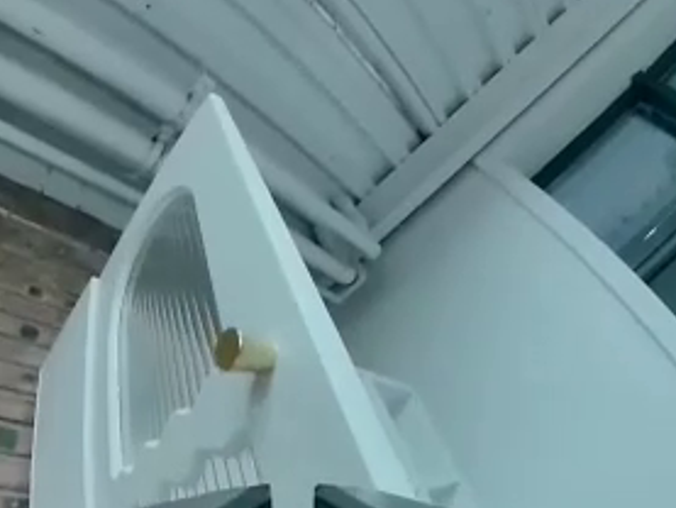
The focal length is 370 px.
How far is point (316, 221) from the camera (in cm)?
130.3
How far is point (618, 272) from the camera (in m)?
1.055
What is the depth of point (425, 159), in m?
1.636
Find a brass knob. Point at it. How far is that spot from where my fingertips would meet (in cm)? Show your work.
Where the fingertips would meet: pixel (324, 472), depth ~ 11.0 cm
Brass knob: pixel (235, 352), depth ~ 14.9 cm
Ahead = object depth - fingertip depth = 14.9 - 11.0 = 3.9 cm
Right of the fingertips ~ -3.4 cm
Down from the fingertips ~ -3.3 cm
Distance = sqrt(ahead**2 + right**2 + down**2) = sqrt(3.9**2 + (-3.4)**2 + (-3.3)**2) = 6.1 cm
